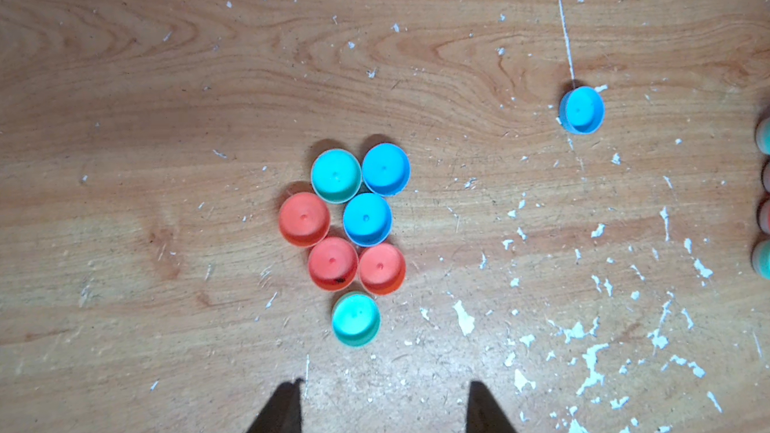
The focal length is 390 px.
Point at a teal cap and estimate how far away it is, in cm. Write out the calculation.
Pixel: (356, 320)
Endpoints: (352, 346), (360, 293)
Size in the image = √((360 - 352)² + (346 - 293)²) = 54 px
Actual size ≈ 2.7 cm
Depth = focal length × actual size / size in the image = 390 × 2.7 / 54 = 19.5 cm
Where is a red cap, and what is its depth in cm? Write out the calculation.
Pixel: (382, 270)
Endpoints: (360, 277), (405, 262)
Size in the image = √((405 - 360)² + (277 - 262)²) = 47 px
Actual size ≈ 2.6 cm
Depth = focal length × actual size / size in the image = 390 × 2.6 / 47 = 21.6 cm
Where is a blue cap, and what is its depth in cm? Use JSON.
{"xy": [579, 106], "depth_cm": 23.9}
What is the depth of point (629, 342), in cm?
25.4
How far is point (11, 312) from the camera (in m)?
0.18
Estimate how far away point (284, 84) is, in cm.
20.3
